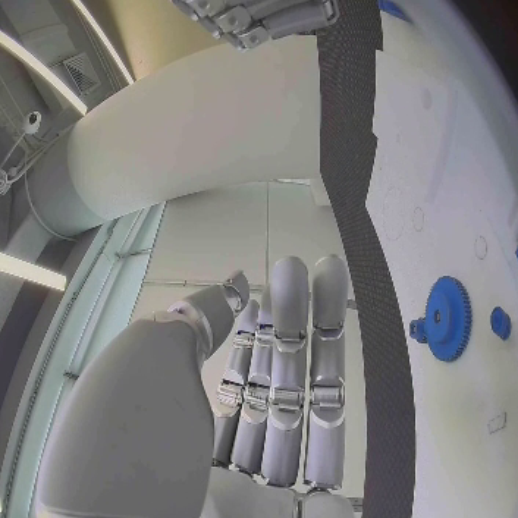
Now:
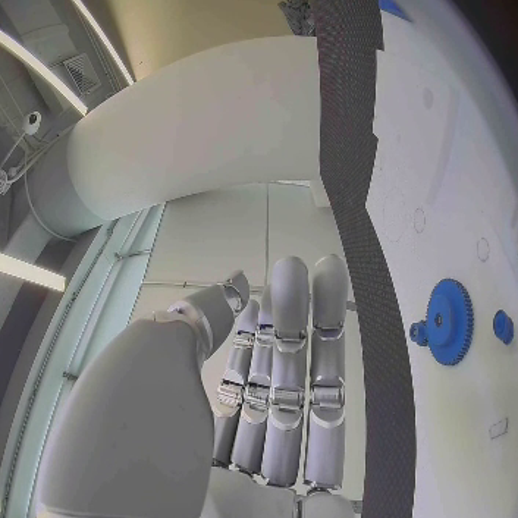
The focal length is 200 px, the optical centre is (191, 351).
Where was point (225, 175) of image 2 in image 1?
[225, 174]
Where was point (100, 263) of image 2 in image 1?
[100, 263]
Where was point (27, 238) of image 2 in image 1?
[27, 238]
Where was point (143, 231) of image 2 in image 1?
[143, 230]
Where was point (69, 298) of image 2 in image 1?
[69, 298]
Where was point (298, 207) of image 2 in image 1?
[298, 206]
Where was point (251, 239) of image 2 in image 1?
[251, 238]
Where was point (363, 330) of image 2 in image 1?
[363, 328]
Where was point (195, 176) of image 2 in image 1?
[196, 176]
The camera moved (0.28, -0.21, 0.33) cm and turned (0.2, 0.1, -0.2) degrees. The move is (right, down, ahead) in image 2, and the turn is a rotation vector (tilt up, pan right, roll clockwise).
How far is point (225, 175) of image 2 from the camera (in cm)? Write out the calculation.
Match in image 1: (225, 174)
Lens distortion: too large to triangulate
Depth ≈ 102.3 cm
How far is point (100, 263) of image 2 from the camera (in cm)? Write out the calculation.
Match in image 1: (100, 263)
Lens distortion: too large to triangulate
Depth ≈ 184.4 cm
